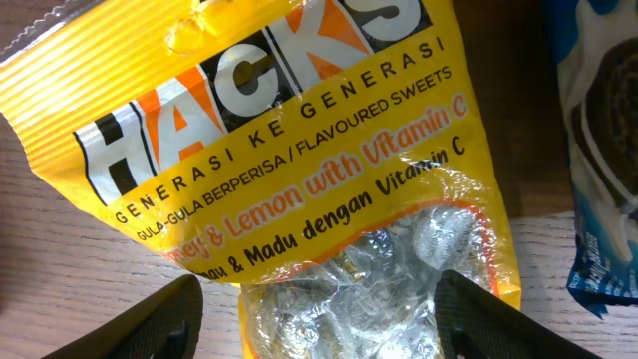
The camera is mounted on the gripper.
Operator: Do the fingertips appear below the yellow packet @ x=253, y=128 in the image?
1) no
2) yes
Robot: 2)
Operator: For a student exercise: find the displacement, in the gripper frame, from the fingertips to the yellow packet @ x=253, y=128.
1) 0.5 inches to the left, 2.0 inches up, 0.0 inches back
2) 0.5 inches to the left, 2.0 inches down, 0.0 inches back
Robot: 1)
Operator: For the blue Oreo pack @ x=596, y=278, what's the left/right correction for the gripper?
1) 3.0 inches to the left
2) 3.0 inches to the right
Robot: 2)
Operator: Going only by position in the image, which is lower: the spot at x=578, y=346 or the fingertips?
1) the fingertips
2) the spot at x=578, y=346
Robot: 2)
